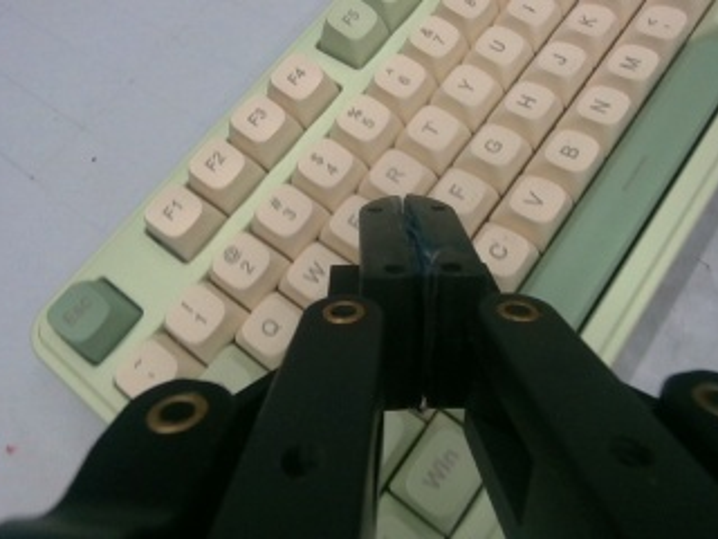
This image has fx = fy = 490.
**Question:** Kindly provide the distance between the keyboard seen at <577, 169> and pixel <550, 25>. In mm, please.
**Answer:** 58

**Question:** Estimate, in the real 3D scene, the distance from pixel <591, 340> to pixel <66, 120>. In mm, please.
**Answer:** 232

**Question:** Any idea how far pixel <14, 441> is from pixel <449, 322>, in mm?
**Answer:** 162

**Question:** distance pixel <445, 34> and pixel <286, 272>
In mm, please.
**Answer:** 93

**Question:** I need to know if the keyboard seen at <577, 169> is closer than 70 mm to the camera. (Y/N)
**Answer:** N

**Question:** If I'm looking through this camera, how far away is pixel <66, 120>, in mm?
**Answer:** 223

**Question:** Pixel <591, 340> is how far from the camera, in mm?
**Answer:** 124

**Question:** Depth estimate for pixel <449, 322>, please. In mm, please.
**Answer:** 85

